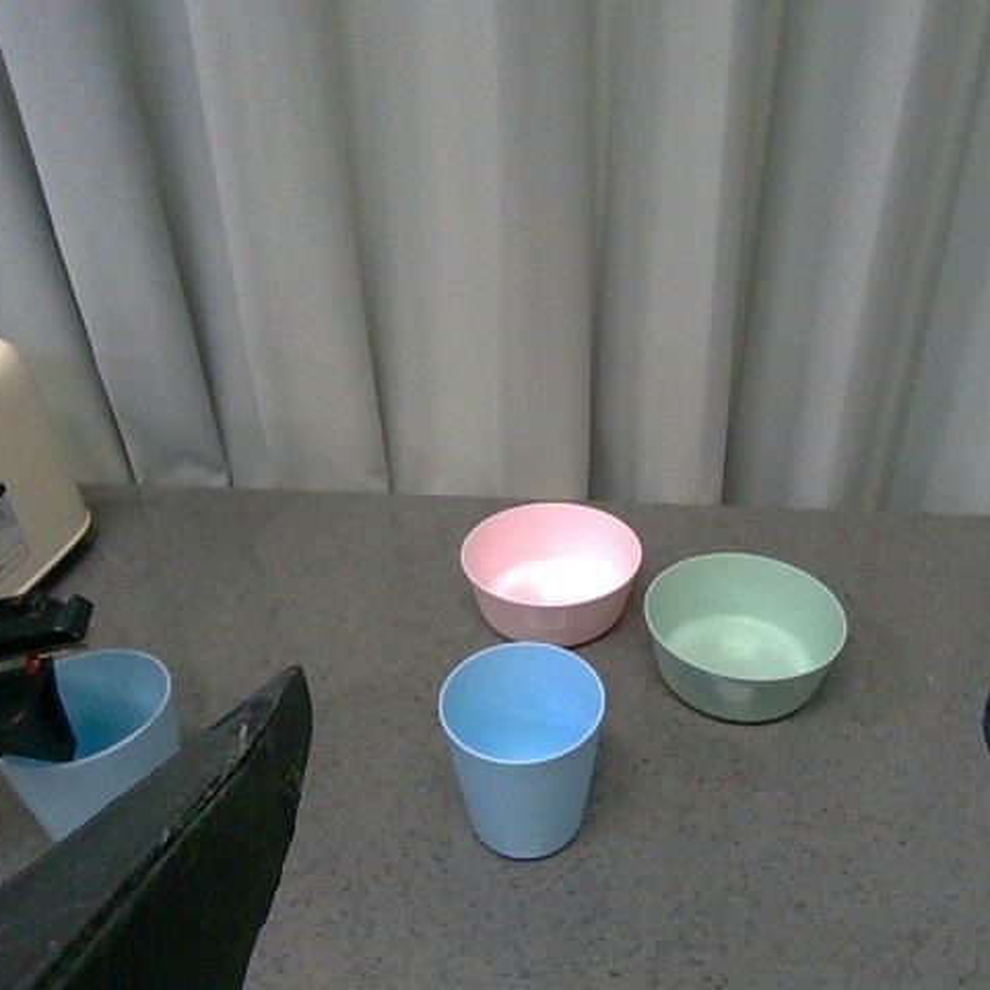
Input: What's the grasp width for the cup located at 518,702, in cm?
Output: 6.5 cm
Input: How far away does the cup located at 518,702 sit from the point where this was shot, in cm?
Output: 42.6 cm
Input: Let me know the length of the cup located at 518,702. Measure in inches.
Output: 4.0 in
